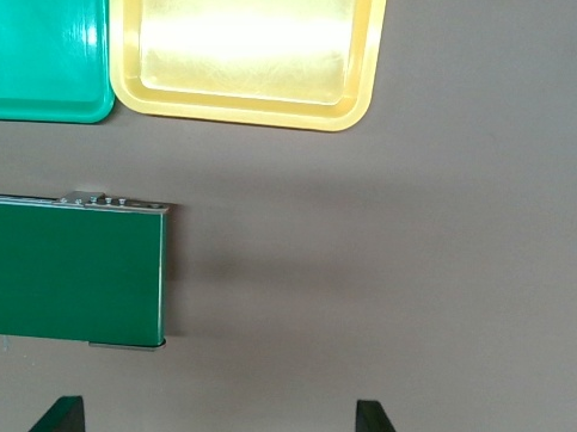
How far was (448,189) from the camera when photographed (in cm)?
53.5

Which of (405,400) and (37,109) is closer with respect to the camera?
(37,109)

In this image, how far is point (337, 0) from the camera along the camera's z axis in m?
0.48

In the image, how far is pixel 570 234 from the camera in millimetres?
556

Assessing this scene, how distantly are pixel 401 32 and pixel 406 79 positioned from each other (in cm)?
4.6

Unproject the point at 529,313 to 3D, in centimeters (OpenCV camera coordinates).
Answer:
(29.4, 12.0, 57.8)

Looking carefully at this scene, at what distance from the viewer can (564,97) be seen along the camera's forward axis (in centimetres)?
51.8

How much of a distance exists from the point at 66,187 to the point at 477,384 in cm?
56.3

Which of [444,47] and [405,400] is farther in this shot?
[405,400]

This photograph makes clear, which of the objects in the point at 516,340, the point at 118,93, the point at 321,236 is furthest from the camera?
the point at 516,340

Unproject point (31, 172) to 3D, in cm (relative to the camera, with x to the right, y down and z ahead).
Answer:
(-29.1, -5.0, 50.6)

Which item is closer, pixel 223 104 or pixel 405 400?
pixel 223 104

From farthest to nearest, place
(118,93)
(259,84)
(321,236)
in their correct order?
(321,236) > (259,84) > (118,93)

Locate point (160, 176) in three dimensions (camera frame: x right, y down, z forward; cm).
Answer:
(-14.4, -4.5, 51.5)

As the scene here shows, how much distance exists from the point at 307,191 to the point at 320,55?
0.473 ft

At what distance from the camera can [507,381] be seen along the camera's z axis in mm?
599

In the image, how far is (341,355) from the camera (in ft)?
1.90

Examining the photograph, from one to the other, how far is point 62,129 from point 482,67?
45.4 centimetres

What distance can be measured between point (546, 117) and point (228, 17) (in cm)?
35.5

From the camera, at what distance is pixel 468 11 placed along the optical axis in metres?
0.49

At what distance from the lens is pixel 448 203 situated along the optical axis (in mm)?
540

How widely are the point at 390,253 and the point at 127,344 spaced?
317mm

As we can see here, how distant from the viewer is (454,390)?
59.9 centimetres
